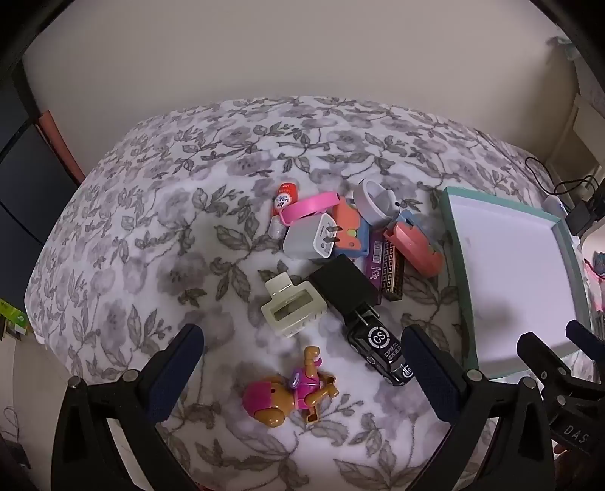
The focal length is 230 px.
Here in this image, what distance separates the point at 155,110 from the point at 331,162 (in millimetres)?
672

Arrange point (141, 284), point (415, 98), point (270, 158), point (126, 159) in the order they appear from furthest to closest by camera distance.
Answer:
point (126, 159), point (415, 98), point (270, 158), point (141, 284)

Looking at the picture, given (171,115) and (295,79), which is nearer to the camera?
(295,79)

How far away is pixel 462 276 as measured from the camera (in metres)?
0.20

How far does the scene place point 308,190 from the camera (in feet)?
0.96

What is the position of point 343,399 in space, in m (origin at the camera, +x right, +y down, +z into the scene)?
(0.036, 0.122, 0.175)

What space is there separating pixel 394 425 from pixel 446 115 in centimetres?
59.9

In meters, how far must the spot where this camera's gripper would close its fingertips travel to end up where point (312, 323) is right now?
0.09

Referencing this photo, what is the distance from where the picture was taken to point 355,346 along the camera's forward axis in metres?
0.19

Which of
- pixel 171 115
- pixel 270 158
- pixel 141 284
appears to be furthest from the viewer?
pixel 171 115

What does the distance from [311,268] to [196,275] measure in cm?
13.0

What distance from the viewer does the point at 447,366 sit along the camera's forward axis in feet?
0.22

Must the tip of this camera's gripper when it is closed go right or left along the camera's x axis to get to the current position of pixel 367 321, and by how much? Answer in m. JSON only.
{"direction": "right", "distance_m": 0.055}

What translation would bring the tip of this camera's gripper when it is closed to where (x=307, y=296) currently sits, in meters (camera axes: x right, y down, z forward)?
(0.006, -0.003, 0.070)

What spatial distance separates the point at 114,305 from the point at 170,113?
0.60 m

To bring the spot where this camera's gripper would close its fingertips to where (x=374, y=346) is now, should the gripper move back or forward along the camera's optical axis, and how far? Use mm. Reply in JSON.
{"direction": "forward", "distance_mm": 41}

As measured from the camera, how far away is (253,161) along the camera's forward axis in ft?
1.07

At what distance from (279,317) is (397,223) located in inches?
5.40

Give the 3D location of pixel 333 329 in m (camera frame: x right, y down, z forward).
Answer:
(0.029, 0.065, 0.207)

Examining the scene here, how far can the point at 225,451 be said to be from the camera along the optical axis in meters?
0.15

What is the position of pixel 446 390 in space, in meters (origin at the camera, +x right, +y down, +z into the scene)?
(0.053, 0.047, 0.062)

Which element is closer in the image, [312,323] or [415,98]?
[312,323]

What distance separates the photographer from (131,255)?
0.27m

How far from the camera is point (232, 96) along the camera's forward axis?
0.49 metres

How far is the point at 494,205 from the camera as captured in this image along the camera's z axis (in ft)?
0.80

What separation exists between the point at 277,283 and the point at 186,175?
10.77 inches

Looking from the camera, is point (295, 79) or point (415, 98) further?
point (295, 79)
